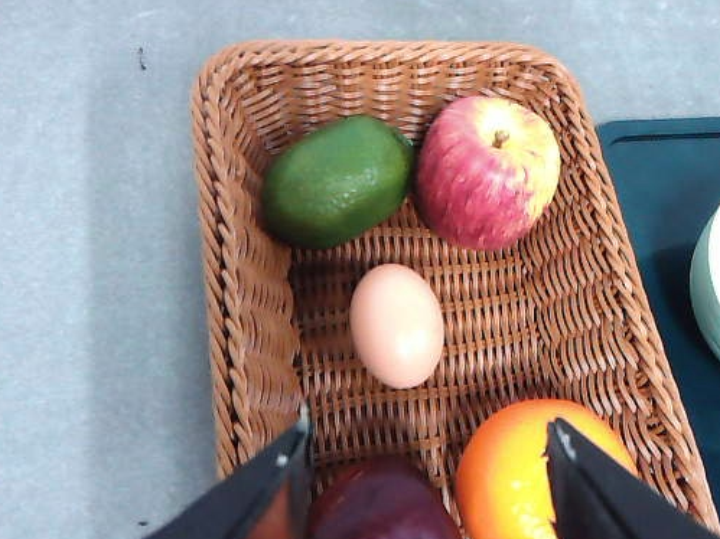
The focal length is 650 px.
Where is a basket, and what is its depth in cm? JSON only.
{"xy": [549, 319], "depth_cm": 34.8}
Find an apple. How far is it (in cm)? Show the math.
Position in the image: (486, 176)
Opposite edges: (475, 248), (500, 99)
Size in the image = √((500 − 475)² + (248 − 99)²) = 151 px
Actual size ≈ 7.5 cm
Depth = focal length × actual size ÷ size in the image = 650 × 7.5 ÷ 151 = 32.3 cm
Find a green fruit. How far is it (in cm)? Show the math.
Position in the image: (339, 182)
Opposite edges: (267, 224), (408, 140)
Size in the image = √((408 − 267)² + (224 − 140)²) = 164 px
Actual size ≈ 8.2 cm
Depth = focal length × actual size ÷ size in the image = 650 × 8.2 ÷ 164 = 32.5 cm
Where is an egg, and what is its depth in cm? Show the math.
Position in the image: (397, 320)
Opposite edges: (388, 264), (405, 388)
Size in the image = √((405 − 388)² + (388 − 264)²) = 125 px
Actual size ≈ 5.9 cm
Depth = focal length × actual size ÷ size in the image = 650 × 5.9 ÷ 125 = 30.7 cm
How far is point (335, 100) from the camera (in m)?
0.346
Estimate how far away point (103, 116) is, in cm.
35.9
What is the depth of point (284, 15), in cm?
41.0
